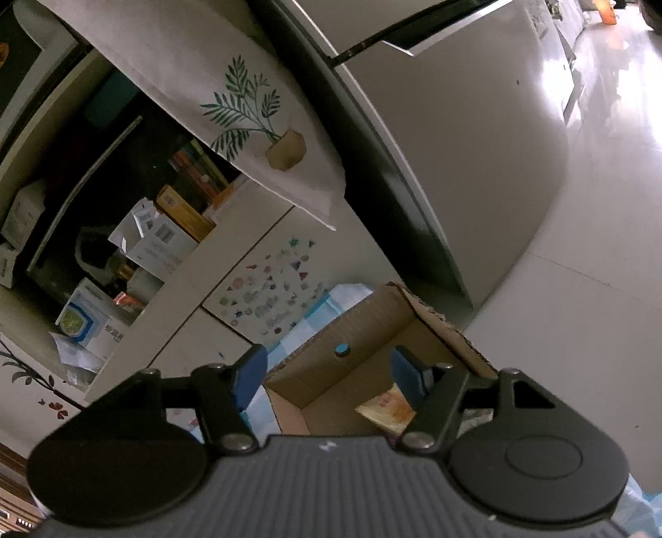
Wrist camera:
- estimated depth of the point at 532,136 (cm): 48.5
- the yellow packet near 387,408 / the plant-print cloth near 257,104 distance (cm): 36.6
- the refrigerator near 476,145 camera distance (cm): 41.6
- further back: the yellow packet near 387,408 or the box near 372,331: box
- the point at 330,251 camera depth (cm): 48.0
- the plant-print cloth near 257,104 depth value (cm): 32.6
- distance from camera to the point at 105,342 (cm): 37.5
